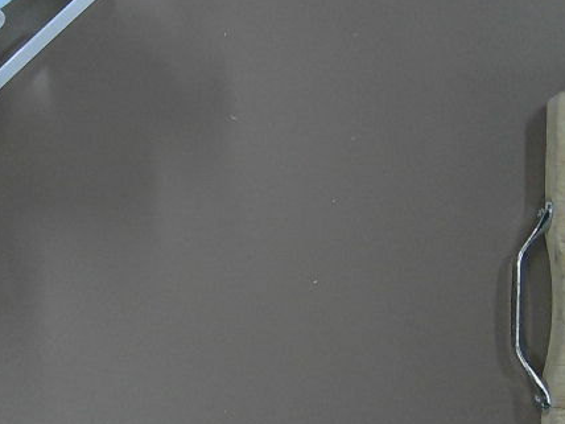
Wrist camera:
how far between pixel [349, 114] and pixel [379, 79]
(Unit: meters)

About 0.028 m apart.

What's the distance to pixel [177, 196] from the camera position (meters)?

Estimated at 0.373 m.

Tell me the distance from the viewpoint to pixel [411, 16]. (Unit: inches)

15.3 in or so.

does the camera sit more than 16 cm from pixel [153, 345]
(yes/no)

yes

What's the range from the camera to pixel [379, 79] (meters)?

Roughly 0.383 m.

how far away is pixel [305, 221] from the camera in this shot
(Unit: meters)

0.371 m or so.

